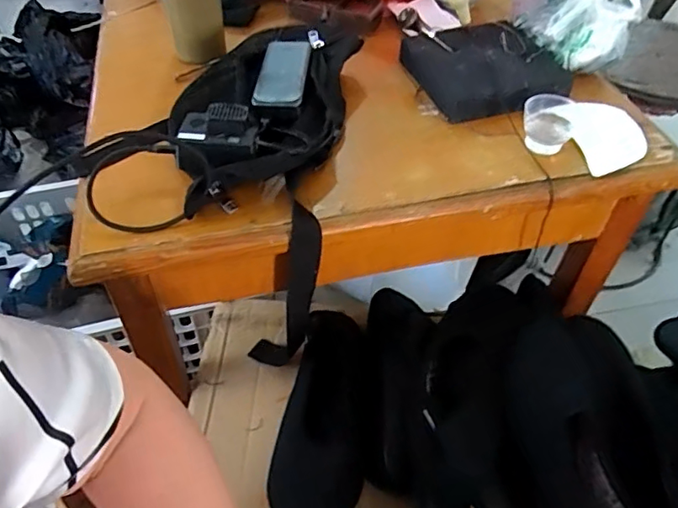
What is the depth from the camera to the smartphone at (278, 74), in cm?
60.7
